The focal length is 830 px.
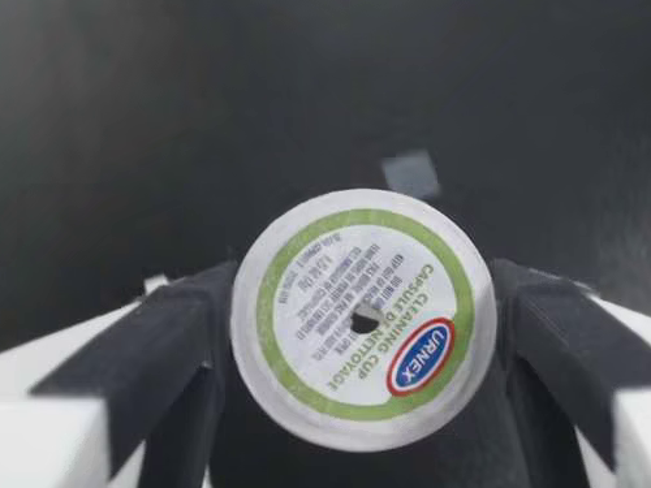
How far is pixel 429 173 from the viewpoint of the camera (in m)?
0.31

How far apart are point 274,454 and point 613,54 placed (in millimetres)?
196

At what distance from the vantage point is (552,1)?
325mm

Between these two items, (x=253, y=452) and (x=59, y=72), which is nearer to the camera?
(x=253, y=452)

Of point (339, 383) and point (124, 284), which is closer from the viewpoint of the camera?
point (339, 383)

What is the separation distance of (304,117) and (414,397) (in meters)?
0.22

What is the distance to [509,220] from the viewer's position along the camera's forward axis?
299 millimetres

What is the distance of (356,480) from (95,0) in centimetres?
23.0

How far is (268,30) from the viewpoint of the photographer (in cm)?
34.3

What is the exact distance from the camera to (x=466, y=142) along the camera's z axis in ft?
1.02

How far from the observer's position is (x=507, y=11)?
32.7 cm

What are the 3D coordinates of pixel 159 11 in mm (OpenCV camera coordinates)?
(-70, -99, 355)

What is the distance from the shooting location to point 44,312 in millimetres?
319

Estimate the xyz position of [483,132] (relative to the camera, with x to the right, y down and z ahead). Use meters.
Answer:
(0.060, -0.043, 0.312)

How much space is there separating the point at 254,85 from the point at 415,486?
0.17 m

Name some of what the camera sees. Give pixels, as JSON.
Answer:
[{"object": "capsule", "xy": [363, 316]}]

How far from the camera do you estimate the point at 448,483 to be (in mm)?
272

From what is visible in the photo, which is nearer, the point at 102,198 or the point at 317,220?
the point at 317,220
